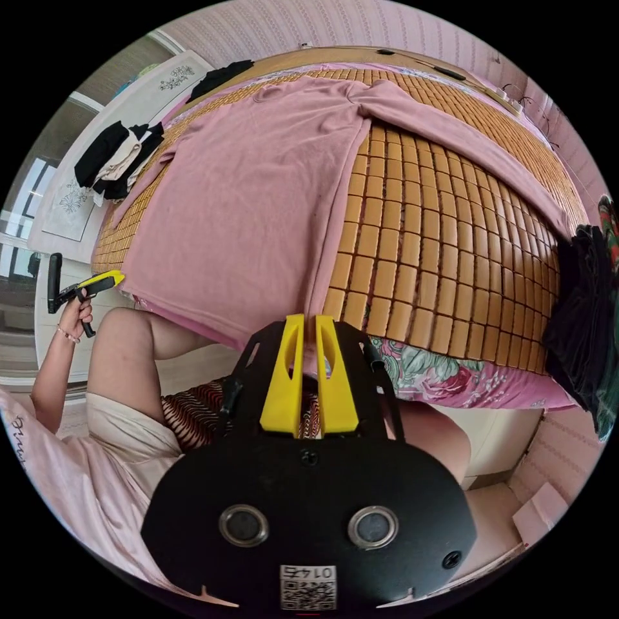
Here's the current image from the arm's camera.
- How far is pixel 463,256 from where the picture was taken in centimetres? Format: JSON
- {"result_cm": 15.3}
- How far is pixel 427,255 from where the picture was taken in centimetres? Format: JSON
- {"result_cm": 16.5}
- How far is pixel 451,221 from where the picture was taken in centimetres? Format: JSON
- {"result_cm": 15.7}
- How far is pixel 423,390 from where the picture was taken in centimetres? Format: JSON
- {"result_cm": 18.0}
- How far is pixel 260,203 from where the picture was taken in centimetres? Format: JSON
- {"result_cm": 20.9}
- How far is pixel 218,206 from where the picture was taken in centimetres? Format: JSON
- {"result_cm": 22.6}
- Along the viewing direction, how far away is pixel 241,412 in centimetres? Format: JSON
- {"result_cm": 6.1}
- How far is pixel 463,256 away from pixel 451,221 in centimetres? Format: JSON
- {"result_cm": 4.5}
